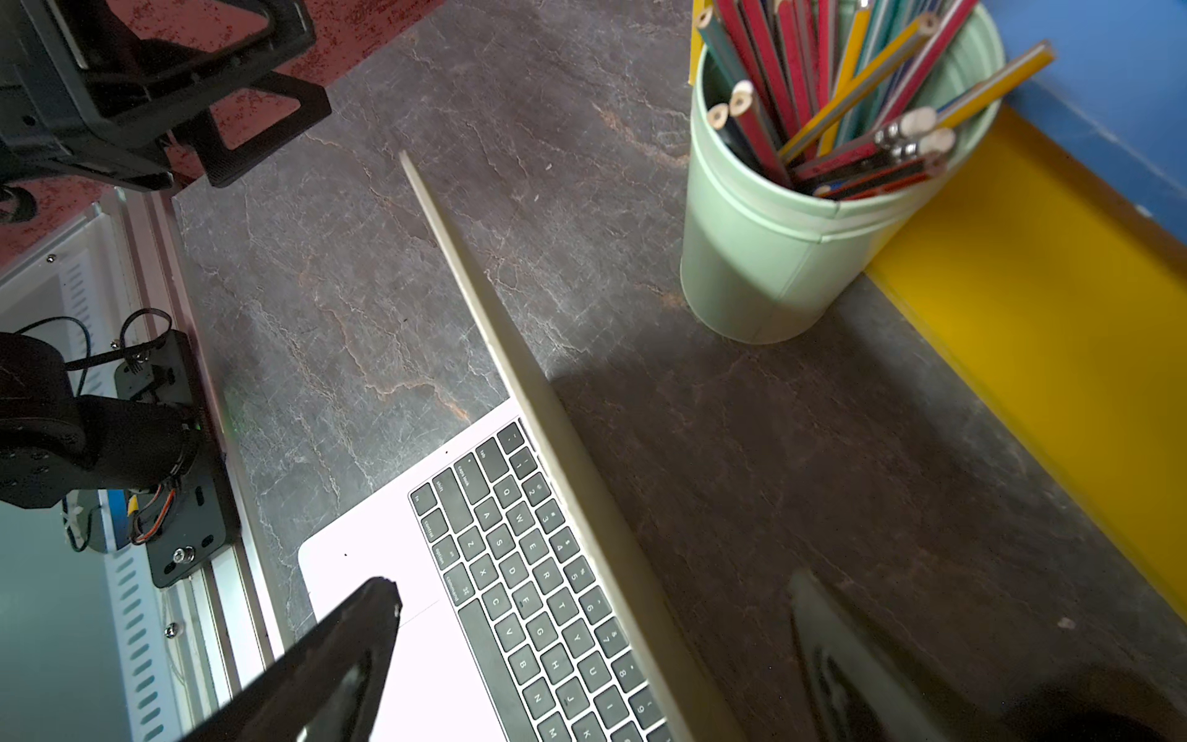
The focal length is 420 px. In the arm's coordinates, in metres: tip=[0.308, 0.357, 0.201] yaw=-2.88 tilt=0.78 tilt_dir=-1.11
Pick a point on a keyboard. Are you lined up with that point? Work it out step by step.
Keyboard: at (514, 545)
Going straight down, the gripper lands at: (645, 534)
Offset right in the picture ≈ -0.086 m
Offset up in the picture ≈ -0.008 m
Picture right, in the arm's axes = (cos(yaw), sin(yaw)) = (cos(-2.88), sin(-2.88)) = (-0.966, -0.259)
Picture up, in the arm's axes = (-sin(yaw), cos(yaw)) = (0.259, -0.966)
Move = offset right · picture right + offset up · picture up = -0.086 · (-0.966, -0.259) + (-0.008) · (0.259, -0.966) = (0.081, 0.030) m
Goal = tip + move = (0.308, 0.357) + (0.081, 0.030) = (0.389, 0.387) m
Distance to move = √(0.081² + 0.030²) = 0.086 m
Lined up (within 0.02 m)? 0.086 ≥ 0.02, so no
